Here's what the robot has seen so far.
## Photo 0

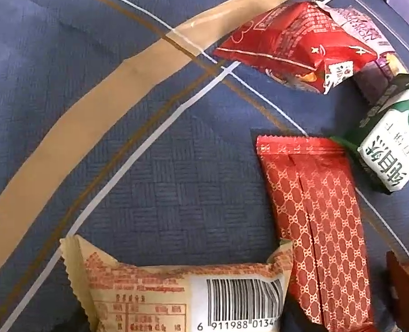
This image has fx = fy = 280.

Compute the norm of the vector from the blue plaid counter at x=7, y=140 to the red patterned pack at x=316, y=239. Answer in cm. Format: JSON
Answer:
{"result_cm": 16.8}
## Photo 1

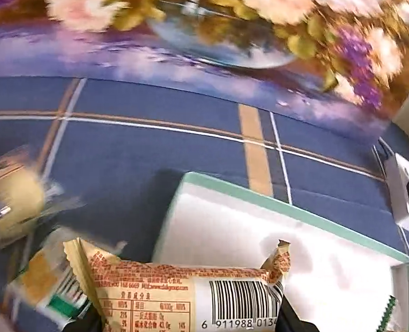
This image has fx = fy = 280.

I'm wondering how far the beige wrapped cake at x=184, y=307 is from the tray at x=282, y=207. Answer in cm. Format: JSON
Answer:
{"result_cm": 17.0}
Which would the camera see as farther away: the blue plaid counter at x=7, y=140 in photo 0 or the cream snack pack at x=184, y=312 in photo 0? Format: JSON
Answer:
{"result": "blue plaid counter"}
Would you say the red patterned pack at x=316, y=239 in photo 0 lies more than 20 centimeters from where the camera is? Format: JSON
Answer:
{"result": false}
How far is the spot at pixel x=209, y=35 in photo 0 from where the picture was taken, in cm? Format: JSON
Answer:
{"result_cm": 16.8}
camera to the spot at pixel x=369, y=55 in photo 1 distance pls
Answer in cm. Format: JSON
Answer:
{"result_cm": 29.5}
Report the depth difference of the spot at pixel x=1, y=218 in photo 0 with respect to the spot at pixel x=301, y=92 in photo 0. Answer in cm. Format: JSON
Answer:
{"result_cm": -5.8}
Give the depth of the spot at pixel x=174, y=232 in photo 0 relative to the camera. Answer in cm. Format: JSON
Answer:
{"result_cm": 12.2}
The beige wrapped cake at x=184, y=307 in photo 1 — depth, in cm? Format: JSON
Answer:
{"result_cm": 8.3}
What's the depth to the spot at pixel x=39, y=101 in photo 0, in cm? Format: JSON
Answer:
{"result_cm": 13.2}
